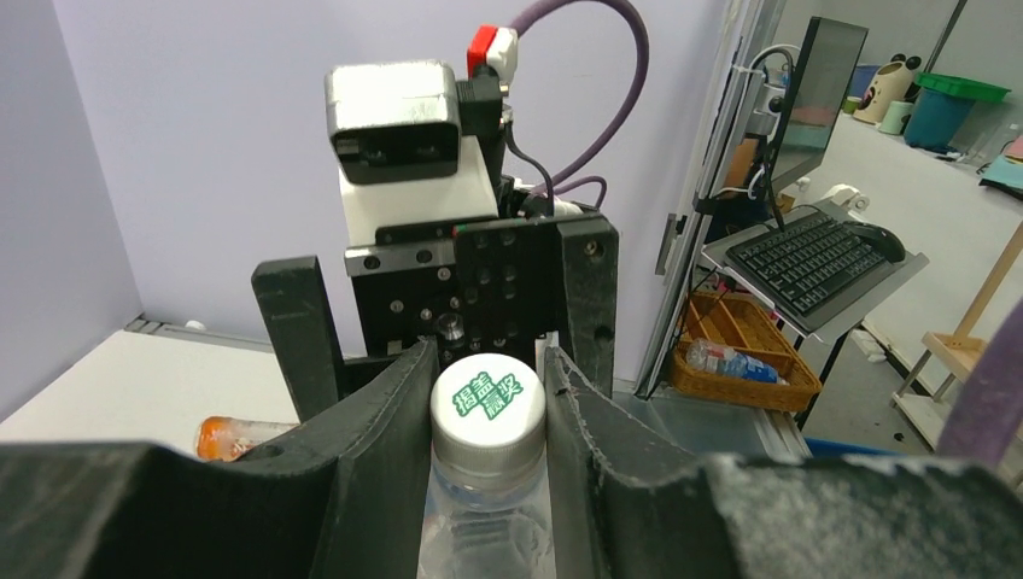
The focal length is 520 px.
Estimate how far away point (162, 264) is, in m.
1.01
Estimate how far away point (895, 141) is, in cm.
276.9
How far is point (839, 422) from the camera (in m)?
2.19
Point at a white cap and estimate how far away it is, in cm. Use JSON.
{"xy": [487, 404], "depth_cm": 11.8}
